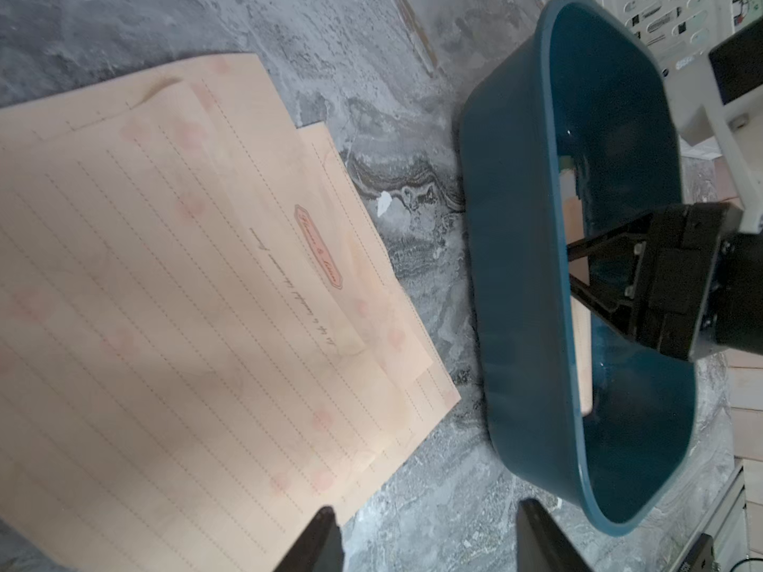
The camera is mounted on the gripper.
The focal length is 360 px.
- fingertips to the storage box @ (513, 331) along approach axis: 8.8 centimetres.
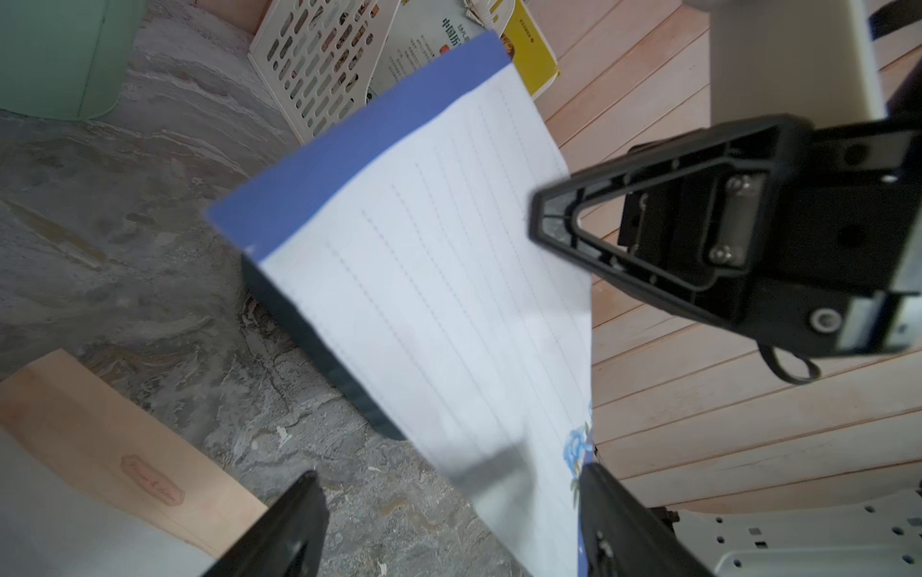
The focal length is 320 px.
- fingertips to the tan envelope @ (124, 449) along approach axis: 4.2 centimetres.
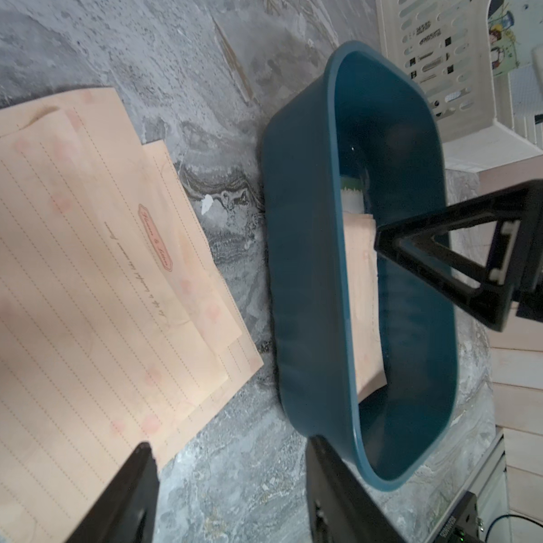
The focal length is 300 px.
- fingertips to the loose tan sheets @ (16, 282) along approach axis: 4.6 centimetres.
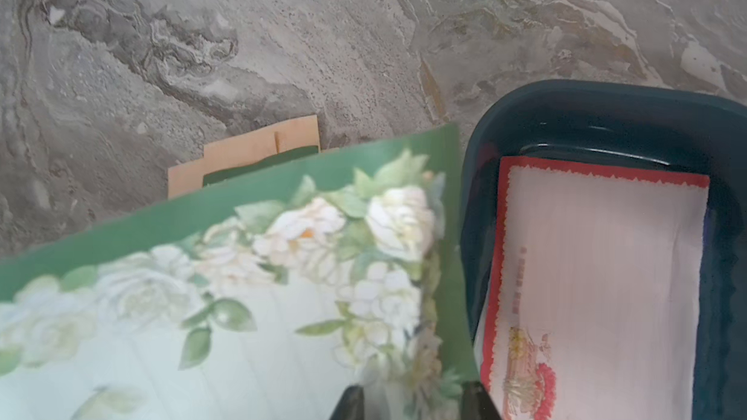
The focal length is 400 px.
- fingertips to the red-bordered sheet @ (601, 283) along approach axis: 14.1 centimetres.
